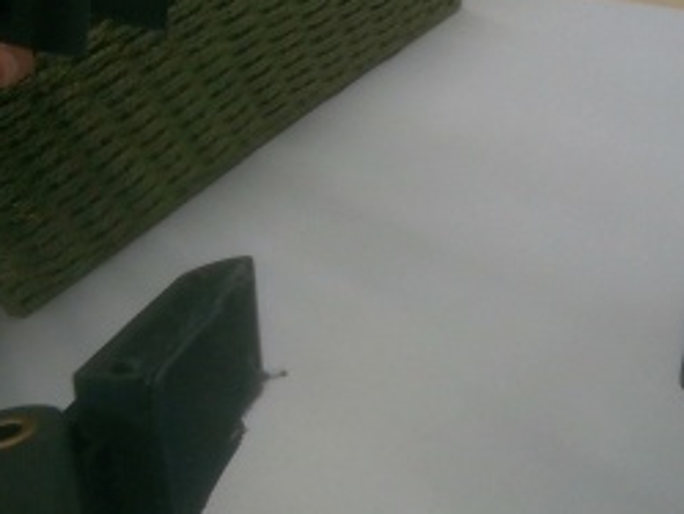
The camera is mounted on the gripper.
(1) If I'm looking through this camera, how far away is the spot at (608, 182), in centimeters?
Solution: Looks like 28.9 cm.
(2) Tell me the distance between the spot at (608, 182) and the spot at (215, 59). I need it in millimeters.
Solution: I get 230 mm.
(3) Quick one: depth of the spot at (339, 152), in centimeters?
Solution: Depth: 36.9 cm.
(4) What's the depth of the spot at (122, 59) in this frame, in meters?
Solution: 0.321 m from the camera.
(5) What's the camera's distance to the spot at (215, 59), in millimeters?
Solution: Approximately 355 mm.
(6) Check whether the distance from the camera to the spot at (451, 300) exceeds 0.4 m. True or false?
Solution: False
